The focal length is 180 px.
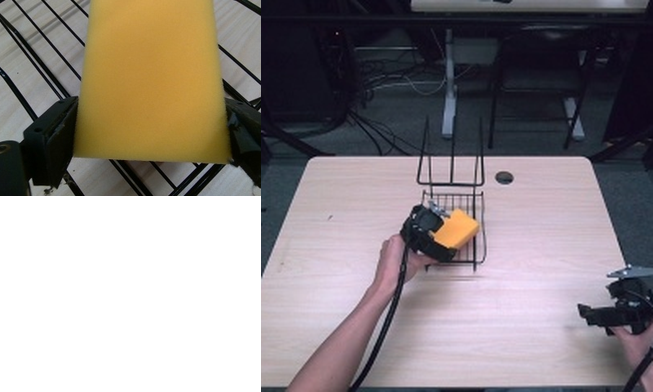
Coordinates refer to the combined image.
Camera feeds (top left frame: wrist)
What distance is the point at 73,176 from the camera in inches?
5.33

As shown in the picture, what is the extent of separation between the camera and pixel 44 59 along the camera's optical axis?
0.166 m

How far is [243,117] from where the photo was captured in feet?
0.245

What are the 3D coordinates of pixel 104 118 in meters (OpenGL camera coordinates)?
(-0.012, -0.009, -0.080)

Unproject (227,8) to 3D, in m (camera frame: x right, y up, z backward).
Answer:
(0.097, 0.090, -0.176)

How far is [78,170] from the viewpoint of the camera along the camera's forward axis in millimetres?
136

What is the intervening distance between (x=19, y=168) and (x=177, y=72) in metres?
0.069

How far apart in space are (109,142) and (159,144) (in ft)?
0.071

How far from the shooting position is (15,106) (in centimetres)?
15.3

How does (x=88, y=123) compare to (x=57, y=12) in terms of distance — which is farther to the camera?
(x=57, y=12)

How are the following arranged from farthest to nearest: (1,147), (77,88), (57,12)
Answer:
1. (57,12)
2. (77,88)
3. (1,147)

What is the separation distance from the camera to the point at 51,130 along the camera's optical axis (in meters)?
0.066

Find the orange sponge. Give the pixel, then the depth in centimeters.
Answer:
(148, 77), 8.1 centimeters

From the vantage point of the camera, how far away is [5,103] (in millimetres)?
155

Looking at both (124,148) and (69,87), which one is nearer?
(124,148)

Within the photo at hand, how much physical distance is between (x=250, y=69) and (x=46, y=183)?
175mm

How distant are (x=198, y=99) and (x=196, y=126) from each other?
0.039ft

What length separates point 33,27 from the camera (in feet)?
0.582
